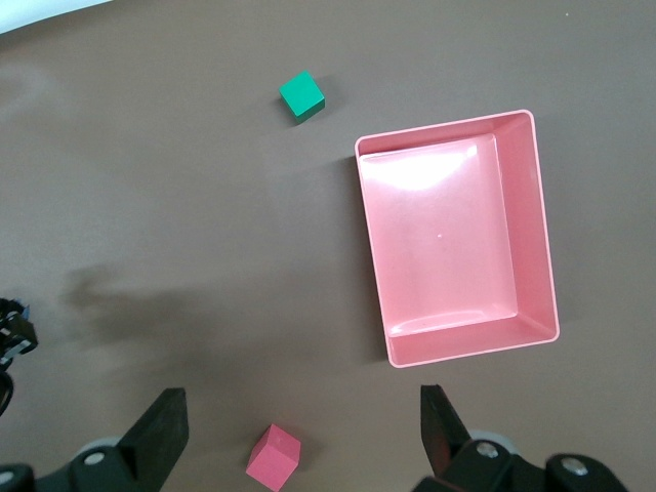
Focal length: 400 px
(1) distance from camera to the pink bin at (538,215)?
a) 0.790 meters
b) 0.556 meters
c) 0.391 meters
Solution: b) 0.556 meters
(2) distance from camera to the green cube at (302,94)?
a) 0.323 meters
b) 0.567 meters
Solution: b) 0.567 meters
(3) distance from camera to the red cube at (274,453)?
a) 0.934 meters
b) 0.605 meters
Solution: b) 0.605 meters
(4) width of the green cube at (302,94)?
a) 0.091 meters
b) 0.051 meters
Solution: b) 0.051 meters
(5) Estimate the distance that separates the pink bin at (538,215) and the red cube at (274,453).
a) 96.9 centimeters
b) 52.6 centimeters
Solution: b) 52.6 centimeters
